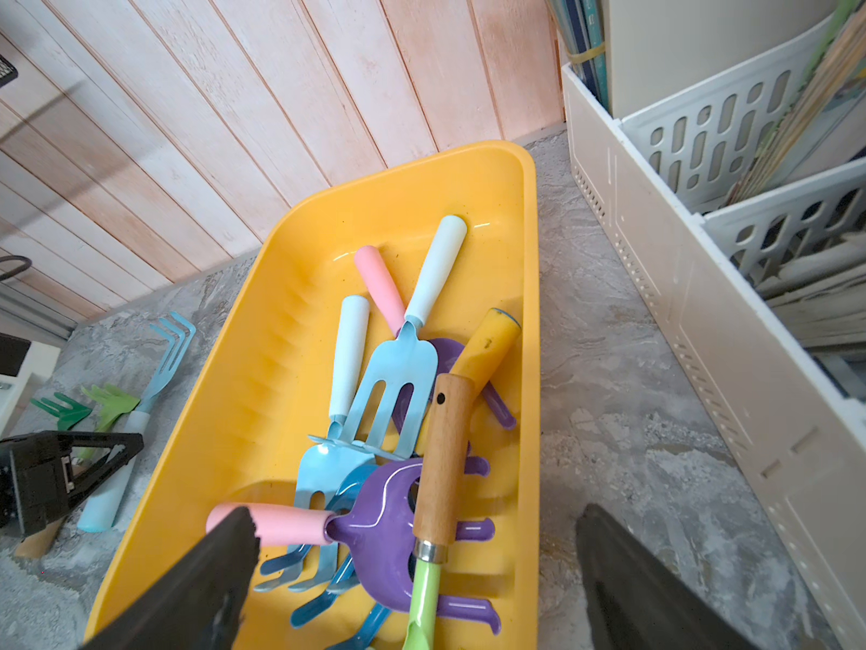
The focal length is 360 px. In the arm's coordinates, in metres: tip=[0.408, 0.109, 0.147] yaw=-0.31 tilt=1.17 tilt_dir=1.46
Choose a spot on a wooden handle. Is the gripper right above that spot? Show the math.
Wooden handle: pixel (452, 394)
Where the gripper would land: (531, 577)
Gap right in the picture ≈ -0.019 m
Gap up in the picture ≈ 0.077 m
Picture right, in the arm's axes = (cos(yaw), sin(yaw)) = (cos(-0.31), sin(-0.31)) = (0.952, -0.305)
Picture up, in the arm's axes = (-sin(yaw), cos(yaw)) = (0.305, 0.952)
Move = gap right × picture right + gap up × picture up = -0.019 × (0.952, -0.305) + 0.077 × (0.305, 0.952) = (0.005, 0.079) m
Goal = tip + move = (0.408, 0.109) + (0.005, 0.079) = (0.413, 0.188) m
Length of the move = √(0.005² + 0.079²) = 0.079 m
Lined up (within 0.02 m)? 0.079 ≥ 0.02, so no
